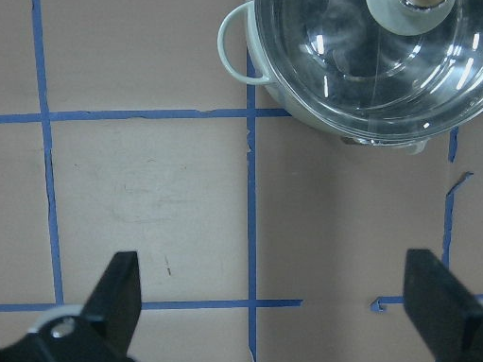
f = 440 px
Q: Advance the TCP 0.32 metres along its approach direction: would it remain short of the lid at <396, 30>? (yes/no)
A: No
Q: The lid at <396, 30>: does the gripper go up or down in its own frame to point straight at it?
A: Up
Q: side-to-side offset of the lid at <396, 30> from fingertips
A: 104 millimetres to the right
